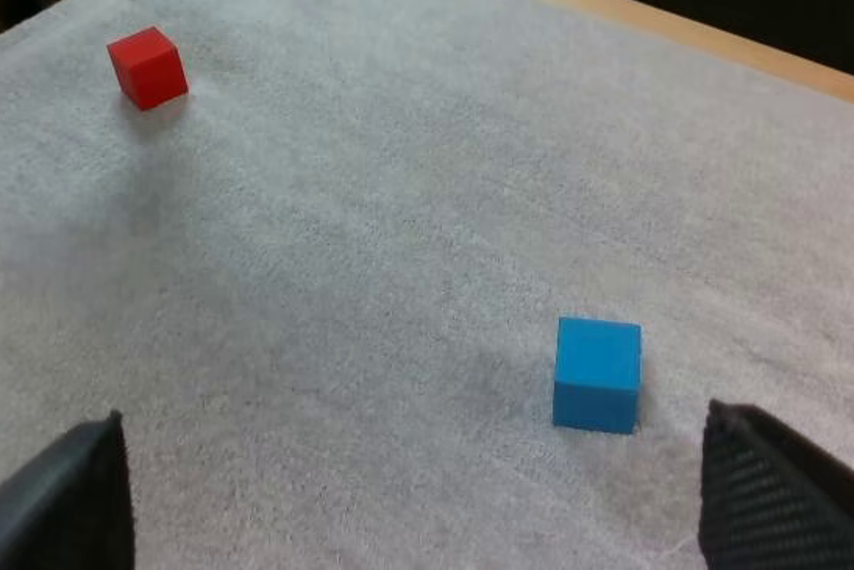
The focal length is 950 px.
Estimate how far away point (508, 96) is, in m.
0.679
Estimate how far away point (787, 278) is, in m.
0.539
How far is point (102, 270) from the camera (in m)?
0.588
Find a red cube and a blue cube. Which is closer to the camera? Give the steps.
Red cube: at (144, 58), depth ~ 67.3 cm
Blue cube: at (598, 355), depth ~ 46.7 cm
Compare the depths: 46.7 < 67.3
Closer to the camera: blue cube
